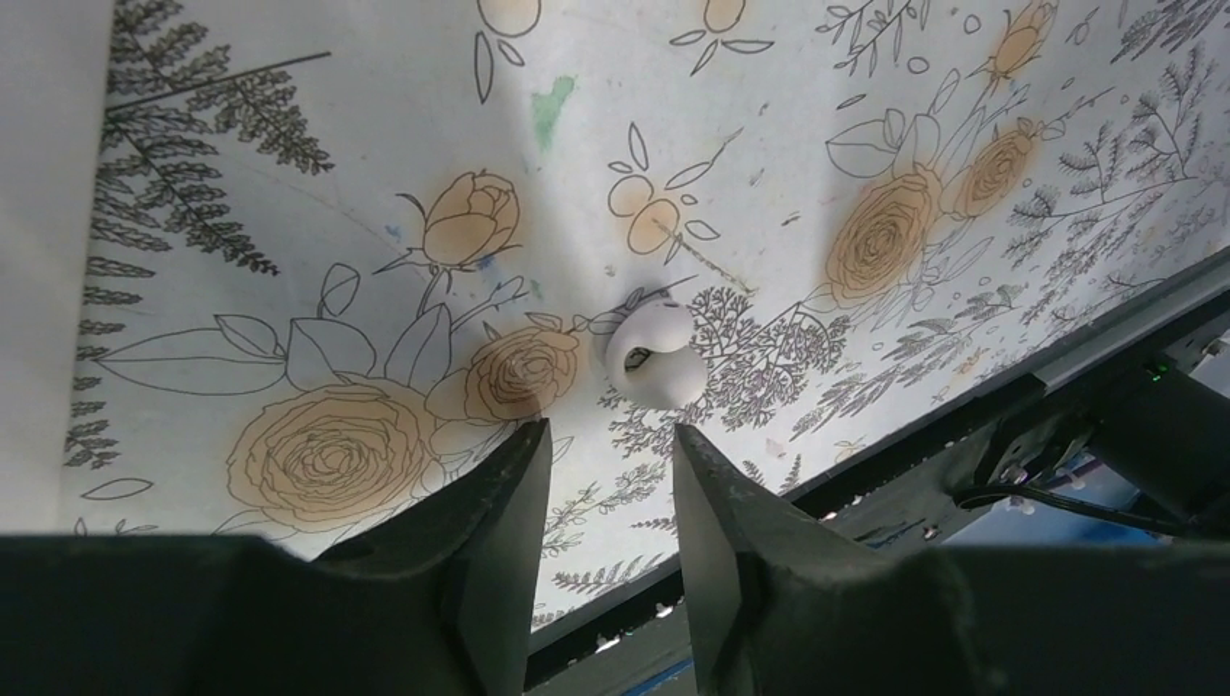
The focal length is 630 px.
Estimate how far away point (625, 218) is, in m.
0.125
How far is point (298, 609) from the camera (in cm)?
3.7
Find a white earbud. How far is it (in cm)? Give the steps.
Location: (663, 384)
Endpoints: (608, 371), (689, 347)
Apparent size = sqrt((689 - 608)**2 + (371 - 347)**2) = 84 px
Physical size ~ 2.0 cm
Depth = focal length * physical size / apparent size = 630 * 2.0 / 84 = 15.0 cm
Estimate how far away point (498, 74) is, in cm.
9.7
